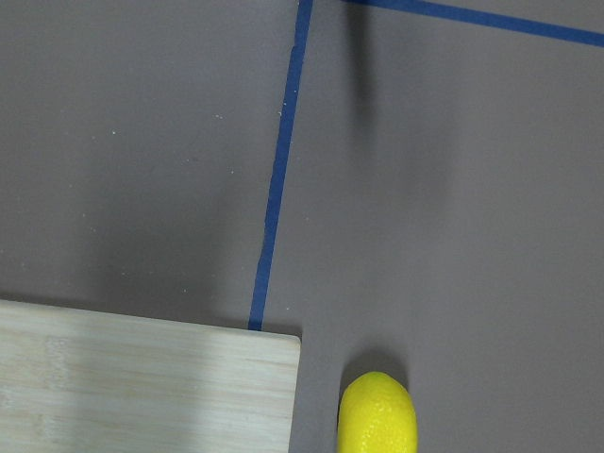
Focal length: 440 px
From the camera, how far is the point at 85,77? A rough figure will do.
about 13 in
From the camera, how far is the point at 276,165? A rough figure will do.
about 13 in
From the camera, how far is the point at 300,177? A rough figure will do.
about 13 in
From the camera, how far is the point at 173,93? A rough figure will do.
about 13 in
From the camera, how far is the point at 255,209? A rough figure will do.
about 13 in
